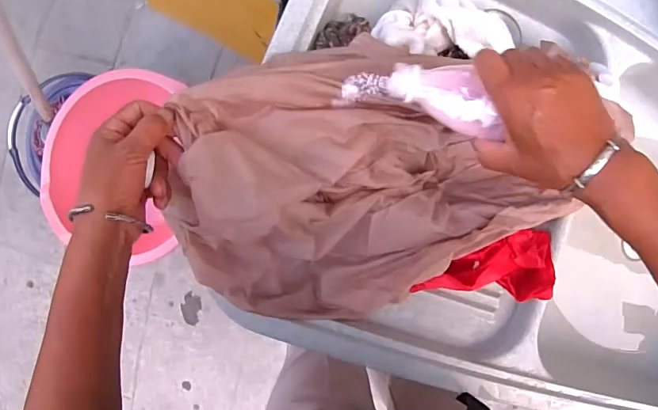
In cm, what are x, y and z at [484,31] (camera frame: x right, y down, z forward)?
(16.3, -19.0, 48.4)

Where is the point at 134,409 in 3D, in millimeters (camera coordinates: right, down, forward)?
(-620, 617, 1332)

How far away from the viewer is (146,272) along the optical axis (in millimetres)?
1274

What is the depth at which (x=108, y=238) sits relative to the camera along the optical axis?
325 millimetres

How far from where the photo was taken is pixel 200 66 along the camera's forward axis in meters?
1.219

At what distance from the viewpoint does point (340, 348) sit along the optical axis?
487 millimetres

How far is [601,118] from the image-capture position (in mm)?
303

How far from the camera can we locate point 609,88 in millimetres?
488

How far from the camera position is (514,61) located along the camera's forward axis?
0.337m

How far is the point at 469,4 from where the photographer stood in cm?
48.9

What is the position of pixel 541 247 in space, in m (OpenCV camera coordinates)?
(0.242, 0.047, 0.519)

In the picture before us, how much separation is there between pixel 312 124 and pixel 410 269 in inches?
6.97

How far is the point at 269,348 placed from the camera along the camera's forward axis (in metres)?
1.313
